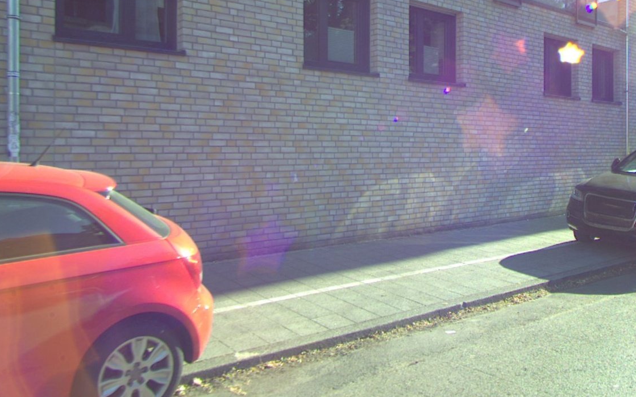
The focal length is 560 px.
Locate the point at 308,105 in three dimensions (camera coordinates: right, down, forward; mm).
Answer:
(-121, -1254, 7825)

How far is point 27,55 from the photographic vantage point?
18.6 feet

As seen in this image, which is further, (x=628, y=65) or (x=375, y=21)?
(x=628, y=65)

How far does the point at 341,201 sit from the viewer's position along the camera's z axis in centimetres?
827

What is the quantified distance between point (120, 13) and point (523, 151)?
7919mm

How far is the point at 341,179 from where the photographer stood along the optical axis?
8.26 meters

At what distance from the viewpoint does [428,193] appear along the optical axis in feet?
30.9

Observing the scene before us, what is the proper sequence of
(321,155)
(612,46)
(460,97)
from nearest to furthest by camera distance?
1. (321,155)
2. (460,97)
3. (612,46)

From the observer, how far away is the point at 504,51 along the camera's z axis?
10.4 metres

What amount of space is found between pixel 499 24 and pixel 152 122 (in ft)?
22.8

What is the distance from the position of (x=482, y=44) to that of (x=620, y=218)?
3840 millimetres

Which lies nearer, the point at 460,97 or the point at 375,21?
the point at 375,21

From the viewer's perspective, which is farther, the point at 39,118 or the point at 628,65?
the point at 628,65

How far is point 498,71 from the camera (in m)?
10.4

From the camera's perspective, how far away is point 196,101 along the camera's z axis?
681 cm

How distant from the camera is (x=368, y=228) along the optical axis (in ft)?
28.3

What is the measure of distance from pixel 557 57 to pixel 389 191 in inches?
234

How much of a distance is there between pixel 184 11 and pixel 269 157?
6.78 feet

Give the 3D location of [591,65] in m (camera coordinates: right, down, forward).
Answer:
(6.31, -2.95, 12.58)

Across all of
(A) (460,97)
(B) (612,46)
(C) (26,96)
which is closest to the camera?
(C) (26,96)

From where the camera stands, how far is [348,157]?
8.28m

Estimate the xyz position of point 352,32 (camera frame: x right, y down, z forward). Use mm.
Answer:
(543, -2495, 8620)

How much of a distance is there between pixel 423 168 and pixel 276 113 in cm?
299
